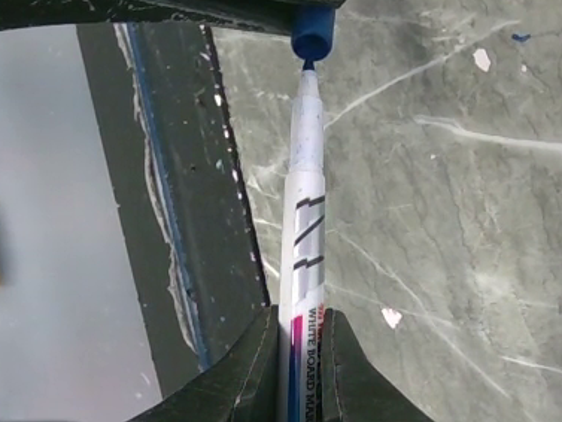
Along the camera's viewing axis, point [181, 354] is 0.348 meters out.
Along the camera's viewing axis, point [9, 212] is 0.509 meters out.
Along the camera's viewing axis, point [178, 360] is 0.352 meters out.
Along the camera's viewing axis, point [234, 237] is 0.303 meters out.
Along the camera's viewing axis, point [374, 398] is 0.089 meters out.
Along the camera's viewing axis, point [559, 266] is 0.187 meters out.
